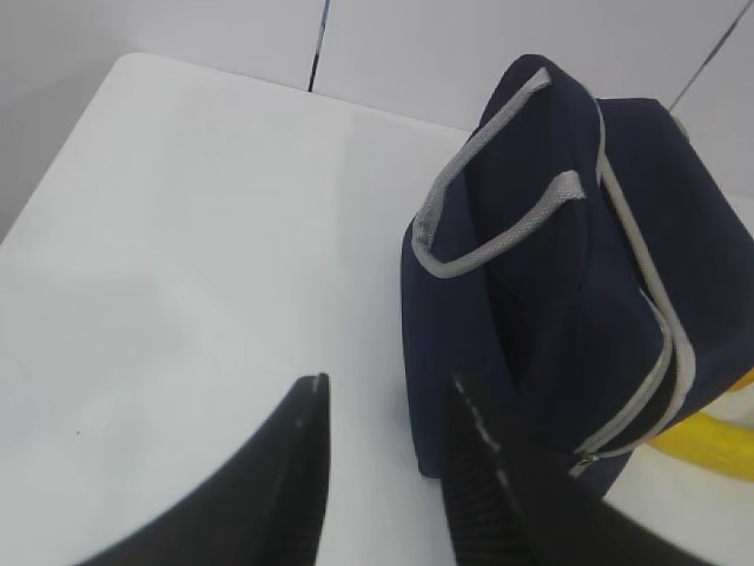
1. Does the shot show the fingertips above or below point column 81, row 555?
above
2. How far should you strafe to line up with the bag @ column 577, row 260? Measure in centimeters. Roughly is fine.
right: 9 centimeters
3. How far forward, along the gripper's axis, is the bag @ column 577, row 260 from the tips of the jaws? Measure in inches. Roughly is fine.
about 6 inches
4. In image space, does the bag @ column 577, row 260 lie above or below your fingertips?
above
